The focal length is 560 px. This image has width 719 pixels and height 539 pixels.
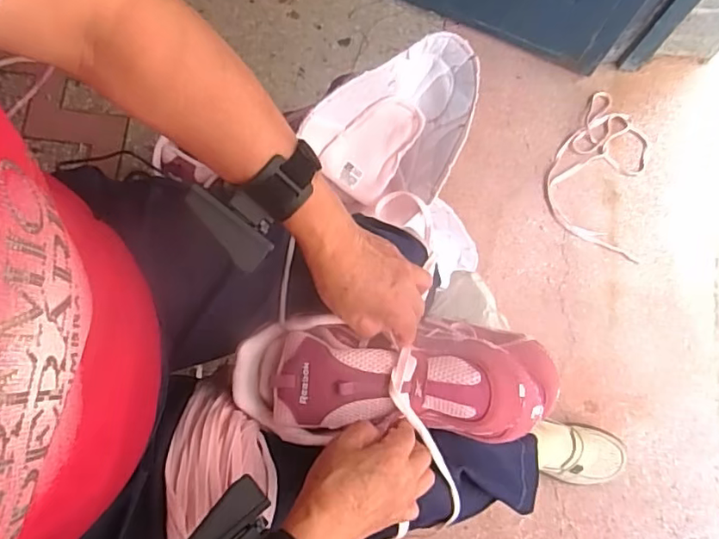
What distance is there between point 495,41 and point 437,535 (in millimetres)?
861

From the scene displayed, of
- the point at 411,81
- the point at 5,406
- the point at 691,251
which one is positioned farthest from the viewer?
the point at 691,251

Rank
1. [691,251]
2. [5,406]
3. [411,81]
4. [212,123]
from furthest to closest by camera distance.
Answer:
[691,251] → [411,81] → [212,123] → [5,406]

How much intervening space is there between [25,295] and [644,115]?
1.09 metres

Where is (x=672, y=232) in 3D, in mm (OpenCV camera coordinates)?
(566, -68, 1010)

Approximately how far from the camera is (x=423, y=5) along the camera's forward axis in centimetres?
102.2

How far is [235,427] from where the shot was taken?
1.537 feet

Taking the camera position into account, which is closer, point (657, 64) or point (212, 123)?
point (212, 123)

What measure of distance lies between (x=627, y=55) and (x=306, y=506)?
1001 mm

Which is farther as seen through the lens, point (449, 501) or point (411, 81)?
point (411, 81)

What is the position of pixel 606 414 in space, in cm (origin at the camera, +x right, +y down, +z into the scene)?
(40.8, 24.0, 92.5)

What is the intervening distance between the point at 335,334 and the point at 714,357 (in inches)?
31.18

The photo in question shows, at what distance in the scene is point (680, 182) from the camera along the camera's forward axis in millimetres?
1029

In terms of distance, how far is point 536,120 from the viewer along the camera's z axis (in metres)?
1.02

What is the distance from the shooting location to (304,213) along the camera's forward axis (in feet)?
1.22

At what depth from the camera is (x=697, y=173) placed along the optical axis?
3.420ft

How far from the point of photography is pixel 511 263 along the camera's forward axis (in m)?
0.96

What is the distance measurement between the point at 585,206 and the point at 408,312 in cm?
67.9

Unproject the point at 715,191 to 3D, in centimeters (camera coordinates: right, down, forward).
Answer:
(66.9, -14.7, 105.3)

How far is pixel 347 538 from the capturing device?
1.270 ft

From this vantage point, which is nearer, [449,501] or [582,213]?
[449,501]

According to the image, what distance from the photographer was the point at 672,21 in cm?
93.6

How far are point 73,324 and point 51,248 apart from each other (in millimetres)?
49
